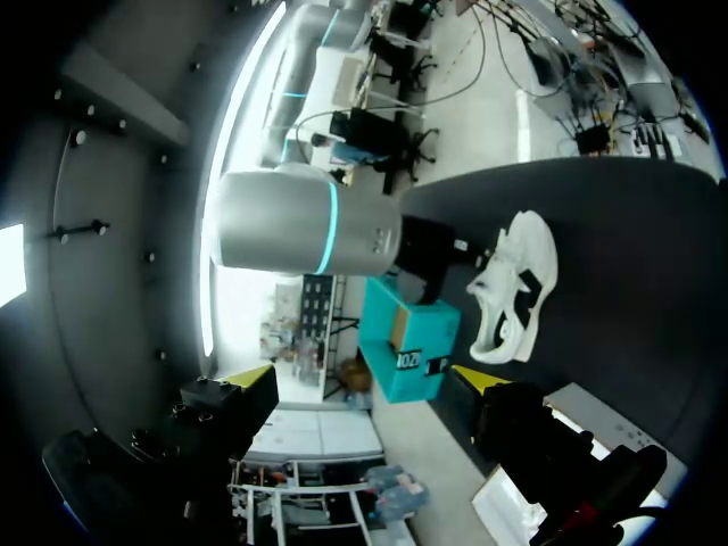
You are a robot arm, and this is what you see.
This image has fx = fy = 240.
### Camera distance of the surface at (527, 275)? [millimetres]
around 342 millimetres

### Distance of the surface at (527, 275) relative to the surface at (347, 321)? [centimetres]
around 344.6 centimetres

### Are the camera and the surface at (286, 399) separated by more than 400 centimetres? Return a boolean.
false

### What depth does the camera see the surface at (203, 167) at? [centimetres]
around 219.7 centimetres

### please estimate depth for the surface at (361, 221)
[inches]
around 8.5 inches

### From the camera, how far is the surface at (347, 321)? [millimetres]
around 3681 millimetres

